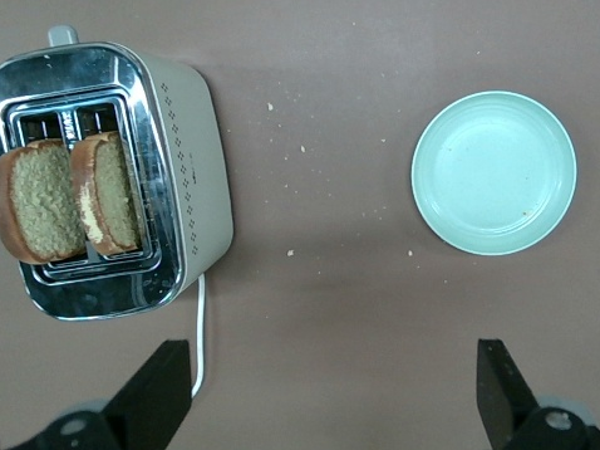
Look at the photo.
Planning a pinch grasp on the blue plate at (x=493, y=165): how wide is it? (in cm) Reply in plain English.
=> Side to side, the width of the blue plate at (x=493, y=165) is about 19.6cm.
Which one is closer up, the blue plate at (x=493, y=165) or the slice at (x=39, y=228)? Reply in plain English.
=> Between the blue plate at (x=493, y=165) and the slice at (x=39, y=228), the one more in the foreground is the slice.
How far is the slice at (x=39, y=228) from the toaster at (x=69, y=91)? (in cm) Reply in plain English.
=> The 3D distance between the slice at (x=39, y=228) and the toaster at (x=69, y=91) comes to 11.9cm.
